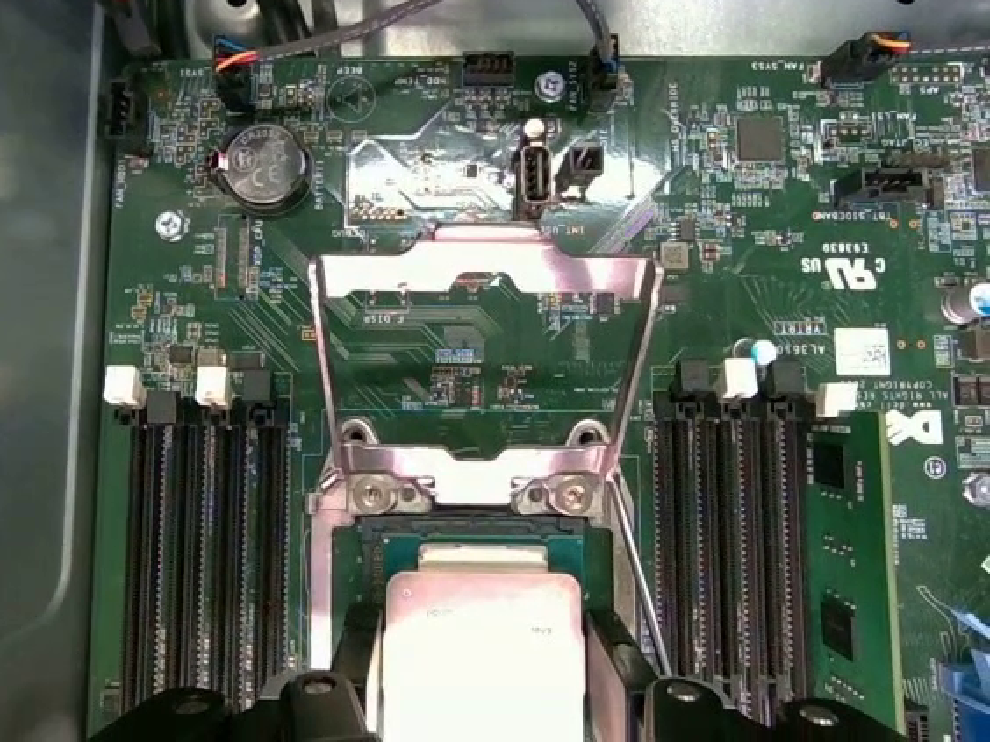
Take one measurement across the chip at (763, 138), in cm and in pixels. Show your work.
Physical span ~ 1.1 cm
Edge pixels: (738, 138), (781, 138)
Span in the image = 781 - 738 = 43 px
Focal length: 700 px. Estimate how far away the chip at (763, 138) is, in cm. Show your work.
Depth = focal length * physical span / span in the image = 700 * 1.1 / 43 = 17.9 cm
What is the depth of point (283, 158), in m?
0.168
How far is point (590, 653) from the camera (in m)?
0.136
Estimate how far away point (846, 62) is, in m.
0.165
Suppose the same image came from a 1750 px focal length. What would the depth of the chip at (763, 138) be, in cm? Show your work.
Depth = focal length * physical span / span in the image = 1750 * 1.1 / 43 = 44.8 cm
